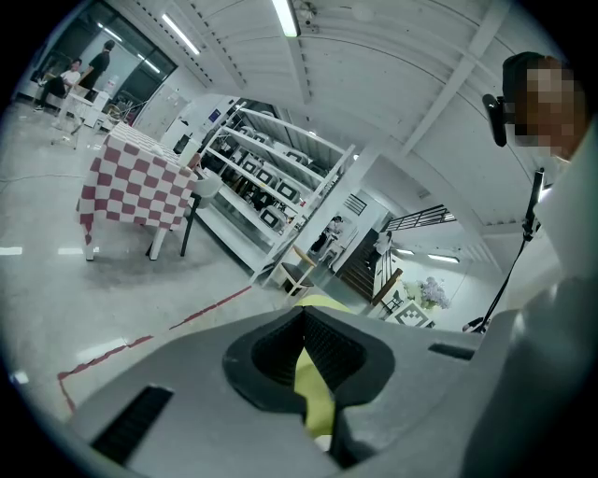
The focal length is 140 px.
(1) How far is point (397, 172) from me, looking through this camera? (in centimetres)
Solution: 427
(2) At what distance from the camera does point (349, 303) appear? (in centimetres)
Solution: 293
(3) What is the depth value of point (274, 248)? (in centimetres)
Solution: 159
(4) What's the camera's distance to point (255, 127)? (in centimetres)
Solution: 224
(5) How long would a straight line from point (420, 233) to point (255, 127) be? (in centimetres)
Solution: 531
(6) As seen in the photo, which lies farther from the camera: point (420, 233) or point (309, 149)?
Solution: point (420, 233)
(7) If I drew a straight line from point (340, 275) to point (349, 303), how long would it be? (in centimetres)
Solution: 111
